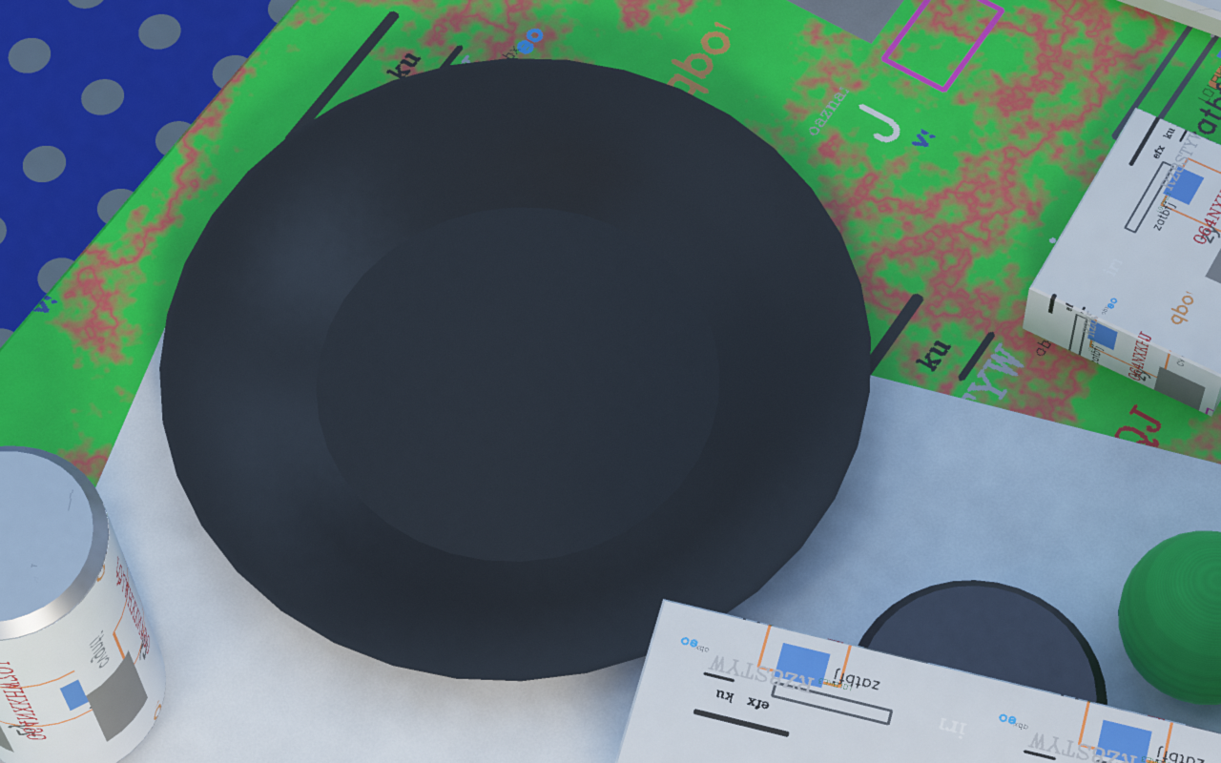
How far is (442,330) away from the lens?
112.2cm

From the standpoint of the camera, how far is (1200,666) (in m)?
1.008

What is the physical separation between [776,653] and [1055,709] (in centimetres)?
8.1

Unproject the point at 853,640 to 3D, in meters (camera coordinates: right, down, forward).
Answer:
(0.082, 0.088, 1.064)

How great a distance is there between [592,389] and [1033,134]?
19.5 cm

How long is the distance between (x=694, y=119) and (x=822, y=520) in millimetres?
160

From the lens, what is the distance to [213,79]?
76.15 inches

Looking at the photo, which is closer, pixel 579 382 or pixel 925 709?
pixel 925 709

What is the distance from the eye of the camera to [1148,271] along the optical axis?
1.096m

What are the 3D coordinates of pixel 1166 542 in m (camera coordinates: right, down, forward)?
(0.182, 0.053, 1.030)

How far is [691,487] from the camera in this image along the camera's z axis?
1.087 metres

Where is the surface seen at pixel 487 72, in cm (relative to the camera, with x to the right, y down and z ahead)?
(-4.5, -11.3, 115.3)

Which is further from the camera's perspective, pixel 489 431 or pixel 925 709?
pixel 489 431

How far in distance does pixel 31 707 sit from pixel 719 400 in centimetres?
26.8

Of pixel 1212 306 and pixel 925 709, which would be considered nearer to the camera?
pixel 925 709

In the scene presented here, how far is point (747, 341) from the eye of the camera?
1.112 metres

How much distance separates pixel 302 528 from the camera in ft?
3.532

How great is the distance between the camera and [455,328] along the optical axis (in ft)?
3.681

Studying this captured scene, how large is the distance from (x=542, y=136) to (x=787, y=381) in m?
0.135

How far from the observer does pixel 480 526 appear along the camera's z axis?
108.4 cm

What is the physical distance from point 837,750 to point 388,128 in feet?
1.173
